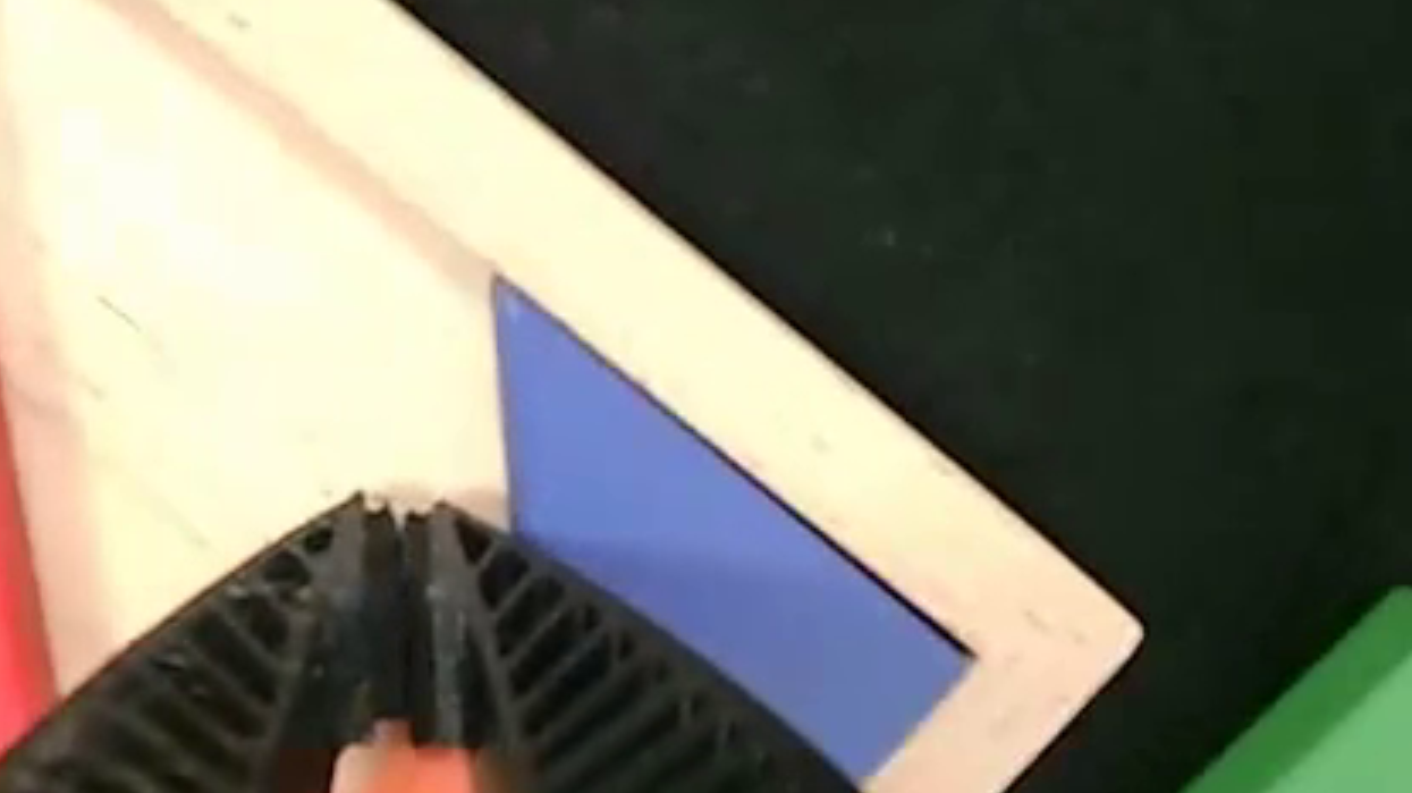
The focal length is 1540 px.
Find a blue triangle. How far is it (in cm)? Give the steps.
Pixel: (614, 484)
Endpoints: (502, 396), (909, 726)
Size in the image = sqrt((909 - 502)^2 + (726 - 396)^2) = 524 px
Real size: about 4.4 cm
Distance from the camera = focal length * real size / size in the image = 1540 * 4.4 / 524 = 12.9 cm
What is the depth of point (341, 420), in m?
0.121
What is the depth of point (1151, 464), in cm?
12.7
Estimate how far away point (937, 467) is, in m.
0.123
